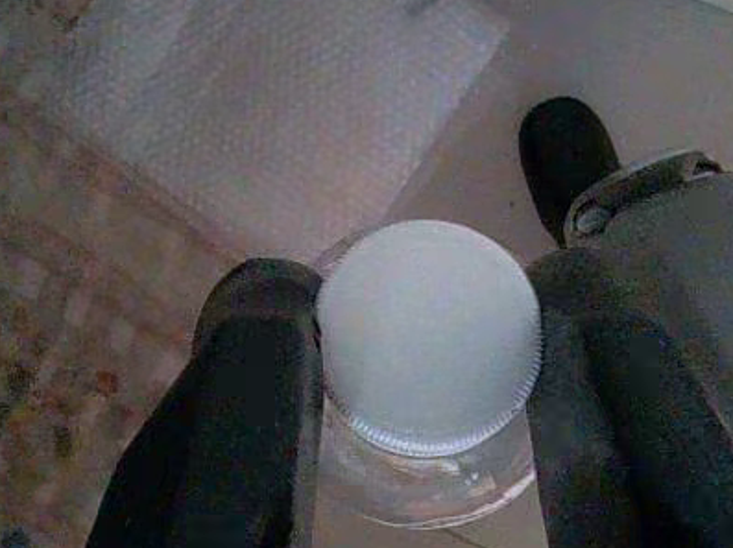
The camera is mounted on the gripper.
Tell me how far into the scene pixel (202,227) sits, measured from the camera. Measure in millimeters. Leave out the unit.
643
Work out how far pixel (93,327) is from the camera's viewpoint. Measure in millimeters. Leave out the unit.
688
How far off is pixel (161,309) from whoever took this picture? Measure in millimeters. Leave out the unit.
668
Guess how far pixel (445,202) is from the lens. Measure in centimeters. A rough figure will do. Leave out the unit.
61
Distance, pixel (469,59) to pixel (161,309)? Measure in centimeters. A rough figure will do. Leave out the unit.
34
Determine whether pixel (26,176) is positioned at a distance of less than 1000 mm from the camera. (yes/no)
yes
